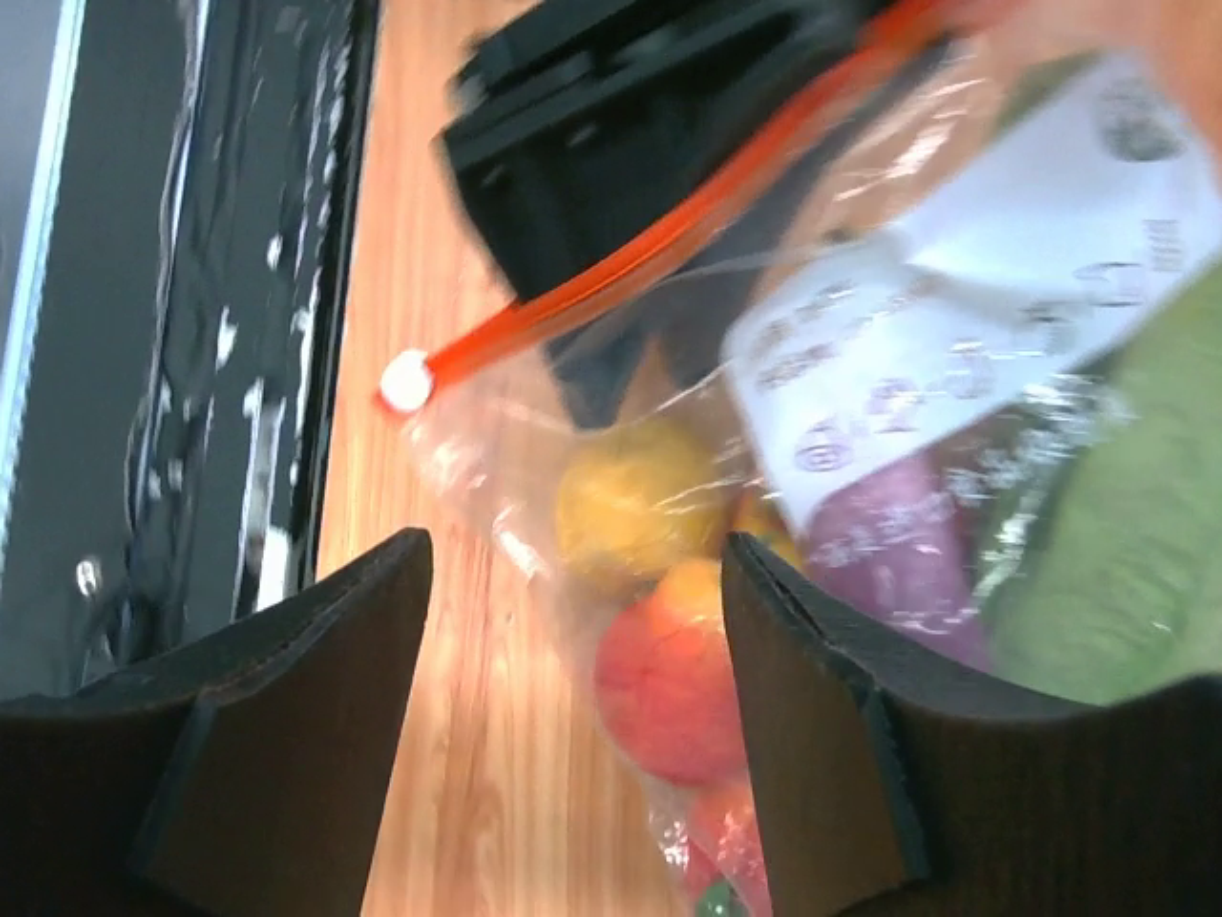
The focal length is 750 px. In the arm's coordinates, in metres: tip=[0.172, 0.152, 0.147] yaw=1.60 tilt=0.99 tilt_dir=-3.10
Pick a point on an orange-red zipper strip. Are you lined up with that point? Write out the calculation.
Orange-red zipper strip: pixel (652, 256)
Going straight down, the gripper lands at: (596, 549)
Offset right in the image ≈ 0.016 m
Offset up in the image ≈ 0.066 m
Image right, in the arm's axes = (cos(yaw), sin(yaw)) = (cos(1.60), sin(1.60)) = (-0.029, 1.000)
Image up, in the arm's axes = (-sin(yaw), cos(yaw)) = (-1.000, -0.029)
Move = offset right · image right + offset up · image up = 0.016 · (-0.029, 1.000) + 0.066 · (-1.000, -0.029) = (-0.066, 0.014) m
Goal = tip + move = (0.172, 0.152) + (-0.066, 0.014) = (0.106, 0.166) m
Distance to move = √((-0.066)² + 0.014²) = 0.067 m
Lined up (within 0.02 m)? 0.067 ≥ 0.02, so no
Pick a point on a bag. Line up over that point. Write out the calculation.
Bag: pixel (944, 383)
Going straight down, the gripper lands at: (596, 549)
Offset right in the image ≈ 0.083 m
Offset up in the image ≈ 0.039 m
Image right, in the arm's axes = (cos(yaw), sin(yaw)) = (cos(1.60), sin(1.60)) = (-0.029, 1.000)
Image up, in the arm's axes = (-sin(yaw), cos(yaw)) = (-1.000, -0.029)
Move = offset right · image right + offset up · image up = 0.083 · (-0.029, 1.000) + 0.039 · (-1.000, -0.029) = (-0.041, 0.082) m
Goal = tip + move = (0.172, 0.152) + (-0.041, 0.082) = (0.131, 0.234) m
Distance to move = √((-0.041)² + 0.082²) = 0.092 m
Lined up before moving (within 0.02 m)? 0.092 ≥ 0.02, so no
